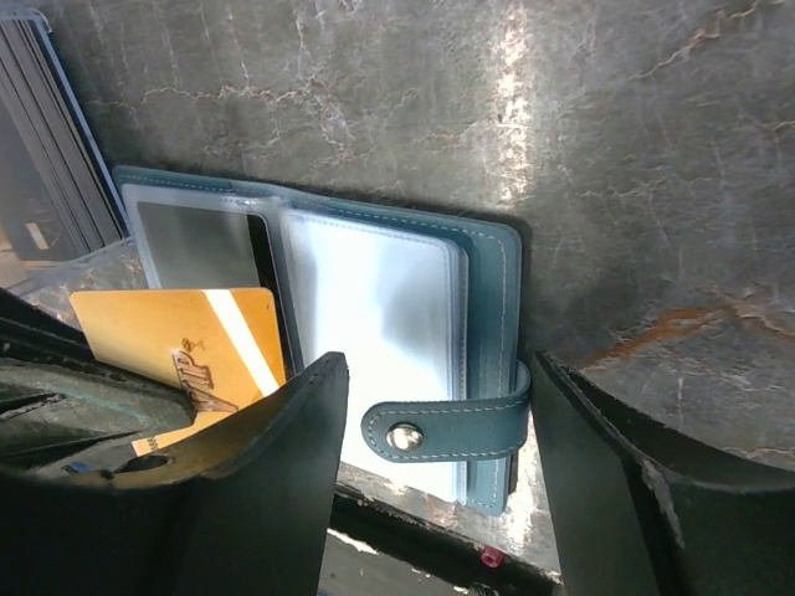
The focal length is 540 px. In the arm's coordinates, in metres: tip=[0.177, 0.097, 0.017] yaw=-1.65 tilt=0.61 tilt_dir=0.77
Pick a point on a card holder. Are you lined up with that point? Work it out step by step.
Card holder: at (475, 428)
Going straight down, the gripper lands at: (440, 361)
Error right in the image ≈ 0.017 m
Error up in the image ≈ -0.007 m
Image right, in the arm's axes = (cos(yaw), sin(yaw)) = (cos(-1.65), sin(-1.65)) = (-0.079, -0.997)
Image up, in the arm's axes = (-sin(yaw), cos(yaw)) = (0.997, -0.079)
Move = error right × image right + error up × image up = 0.017 × (-0.079, -0.997) + (-0.007) × (0.997, -0.079) = (-0.008, -0.016) m
New position = tip + move = (0.177, 0.097) + (-0.008, -0.016) = (0.169, 0.081) m
Length of the move = √((-0.008)² + (-0.016)²) = 0.018 m
Lined up (within 0.02 m)? 0.018 < 0.02, so yes
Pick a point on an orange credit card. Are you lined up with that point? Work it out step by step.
Orange credit card: at (193, 338)
Going straight down, the gripper lands at: (440, 361)
Error right in the image ≈ -0.069 m
Error up in the image ≈ 0.002 m
Image right, in the arm's axes = (cos(yaw), sin(yaw)) = (cos(-1.65), sin(-1.65)) = (-0.079, -0.997)
Image up, in the arm's axes = (-sin(yaw), cos(yaw)) = (0.997, -0.079)
Move = error right × image right + error up × image up = -0.069 × (-0.079, -0.997) + 0.002 × (0.997, -0.079) = (0.007, 0.069) m
New position = tip + move = (0.177, 0.097) + (0.007, 0.069) = (0.184, 0.166) m
Length of the move = √(0.007² + 0.069²) = 0.069 m
Lined up (within 0.02 m)? 0.069 ≥ 0.02, so no
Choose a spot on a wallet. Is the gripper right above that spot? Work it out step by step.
Wallet: at (390, 278)
Going straight down, the gripper lands at: (440, 361)
Error right in the image ≈ -0.020 m
Error up in the image ≈ 0.019 m
Image right, in the arm's axes = (cos(yaw), sin(yaw)) = (cos(-1.65), sin(-1.65)) = (-0.079, -0.997)
Image up, in the arm's axes = (-sin(yaw), cos(yaw)) = (0.997, -0.079)
Move = error right × image right + error up × image up = -0.020 × (-0.079, -0.997) + 0.019 × (0.997, -0.079) = (0.021, 0.018) m
New position = tip + move = (0.177, 0.097) + (0.021, 0.018) = (0.198, 0.115) m
Length of the move = √(0.021² + 0.018²) = 0.028 m
Lined up (within 0.02 m)? 0.028 ≥ 0.02, so no
